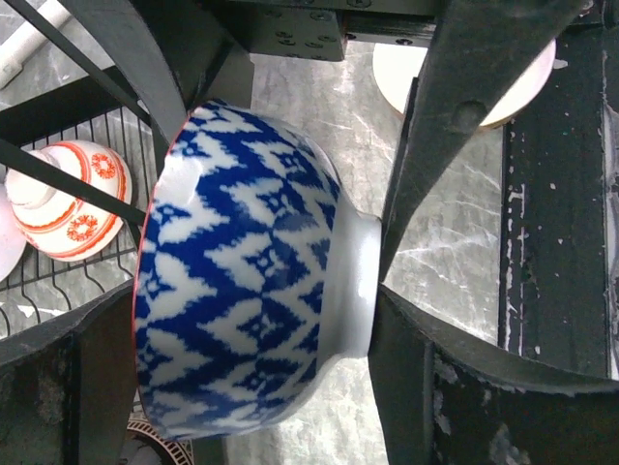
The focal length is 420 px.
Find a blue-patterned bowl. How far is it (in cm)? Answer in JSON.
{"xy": [254, 291], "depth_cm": 9.6}
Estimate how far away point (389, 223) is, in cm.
13.3
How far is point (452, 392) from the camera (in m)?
0.072
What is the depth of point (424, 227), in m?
0.324
